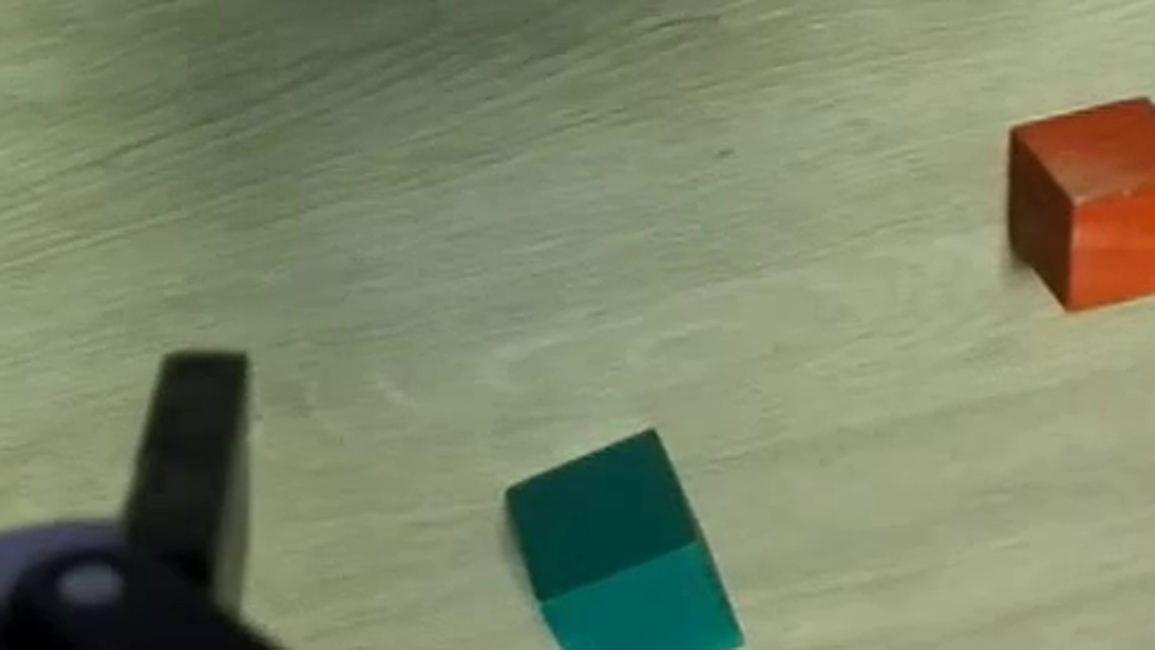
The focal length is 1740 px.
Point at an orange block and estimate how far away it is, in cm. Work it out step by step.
Location: (1113, 176)
Edges: (1091, 110), (1132, 298)
Size in pixels = sqrt((1132 - 1091)^2 + (298 - 110)^2) = 192 px
True size: about 5.2 cm
Distance = focal length * true size / size in pixels = 1740 * 5.2 / 192 = 47.1 cm
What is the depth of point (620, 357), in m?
0.511
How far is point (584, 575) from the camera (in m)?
0.501
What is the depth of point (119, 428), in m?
0.501
